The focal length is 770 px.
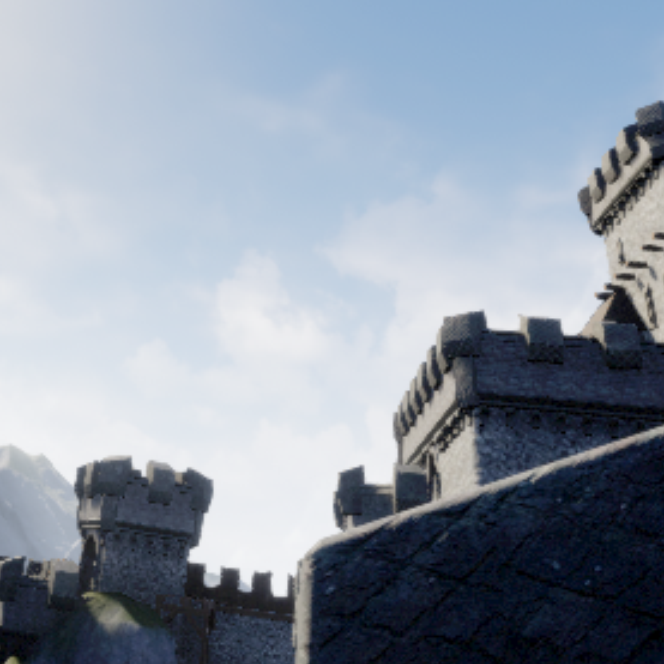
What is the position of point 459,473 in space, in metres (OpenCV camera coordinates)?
(5.16, 5.87, 38.74)

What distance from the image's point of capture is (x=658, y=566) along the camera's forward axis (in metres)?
2.21

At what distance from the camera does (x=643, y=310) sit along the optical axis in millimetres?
50303

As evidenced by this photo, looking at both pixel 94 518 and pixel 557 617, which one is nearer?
pixel 557 617

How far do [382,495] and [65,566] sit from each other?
17331 millimetres

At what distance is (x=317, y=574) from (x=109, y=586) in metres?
45.3

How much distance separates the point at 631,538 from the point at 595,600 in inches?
7.0

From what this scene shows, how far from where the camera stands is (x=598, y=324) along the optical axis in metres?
37.2

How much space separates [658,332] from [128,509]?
31150 mm

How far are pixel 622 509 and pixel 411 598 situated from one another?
0.57m

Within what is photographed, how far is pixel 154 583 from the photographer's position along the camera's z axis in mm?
45154

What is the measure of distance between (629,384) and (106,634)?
27.2 metres

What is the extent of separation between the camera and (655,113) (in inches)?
1845

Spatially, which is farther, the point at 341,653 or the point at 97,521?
the point at 97,521

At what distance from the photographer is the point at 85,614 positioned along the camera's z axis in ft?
137

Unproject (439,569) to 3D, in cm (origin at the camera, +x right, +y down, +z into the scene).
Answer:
(23, 56, 217)

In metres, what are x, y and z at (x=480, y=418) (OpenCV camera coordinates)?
(5.78, 3.20, 36.07)

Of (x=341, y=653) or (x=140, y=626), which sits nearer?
(x=341, y=653)

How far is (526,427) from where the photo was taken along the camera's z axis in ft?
119

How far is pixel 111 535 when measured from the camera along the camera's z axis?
4431 cm

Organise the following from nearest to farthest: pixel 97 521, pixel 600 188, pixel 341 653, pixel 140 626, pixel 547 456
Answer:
1. pixel 341 653
2. pixel 547 456
3. pixel 140 626
4. pixel 97 521
5. pixel 600 188

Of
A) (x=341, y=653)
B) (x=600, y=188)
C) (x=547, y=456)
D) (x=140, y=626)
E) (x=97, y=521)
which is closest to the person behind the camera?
(x=341, y=653)

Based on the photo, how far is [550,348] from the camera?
36.3 m
